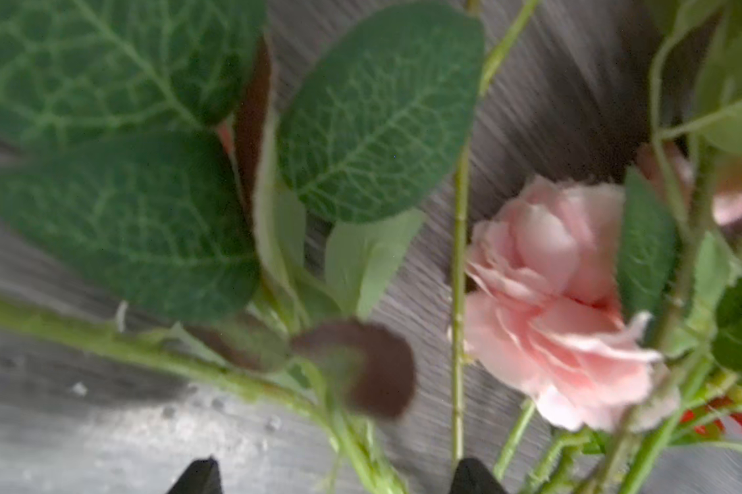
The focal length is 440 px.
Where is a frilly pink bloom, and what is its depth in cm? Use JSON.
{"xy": [550, 339], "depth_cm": 10.8}
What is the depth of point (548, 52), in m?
0.13
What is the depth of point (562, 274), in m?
0.11
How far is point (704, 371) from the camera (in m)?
0.14
